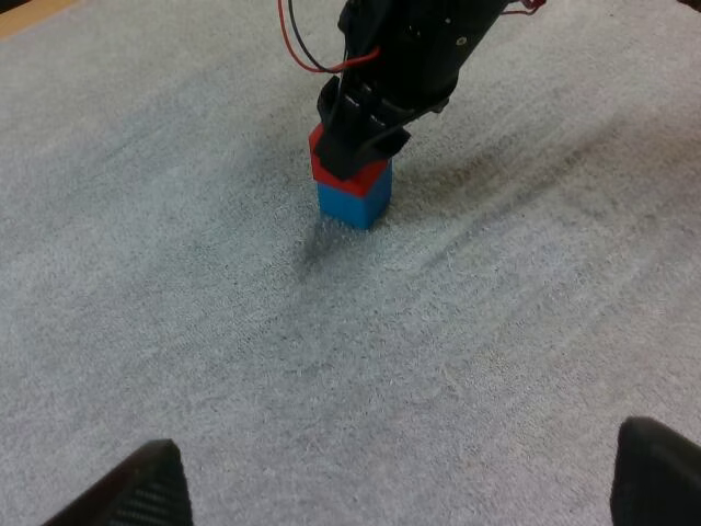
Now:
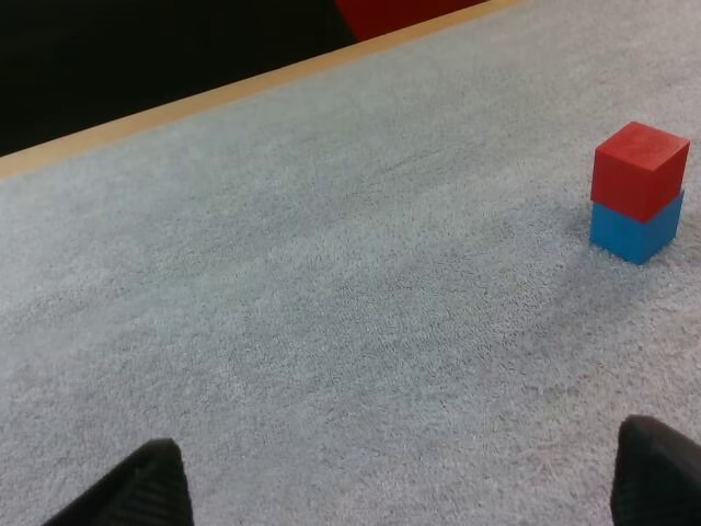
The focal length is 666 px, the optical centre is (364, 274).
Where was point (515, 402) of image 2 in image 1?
[279, 389]
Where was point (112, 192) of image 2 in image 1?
out of view
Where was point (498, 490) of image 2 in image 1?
[276, 477]
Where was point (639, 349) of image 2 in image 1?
[374, 312]
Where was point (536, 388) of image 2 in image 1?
[295, 371]
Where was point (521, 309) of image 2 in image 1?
[271, 294]
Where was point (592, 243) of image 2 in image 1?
[323, 214]
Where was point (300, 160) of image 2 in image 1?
[4, 157]
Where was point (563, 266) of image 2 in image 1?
[301, 242]
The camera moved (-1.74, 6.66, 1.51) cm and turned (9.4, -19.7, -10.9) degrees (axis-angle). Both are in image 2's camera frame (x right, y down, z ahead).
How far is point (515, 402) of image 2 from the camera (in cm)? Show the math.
Same point in image 1: (279, 389)
Lens distortion: small
Corrected for the turn = (279, 389) rotated by (-9.4, 19.7, 10.9) degrees = (479, 511)
Disparity in y = 511 - 402 = 109 px
Pixels from centre = 511 - 274 = 237 px
Depth = (focal length × move down - pixels from centre × move ahead) / disparity = (666 × 6.66 - 237 × 1.51) / 109 = (4435.56 - 357.87) / 109 = 4077.69 / 109 = 37.4 cm
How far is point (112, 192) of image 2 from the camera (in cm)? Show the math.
Same point in image 1: out of view, so can't triangulate
Depth by eye ≈ 58.3 cm
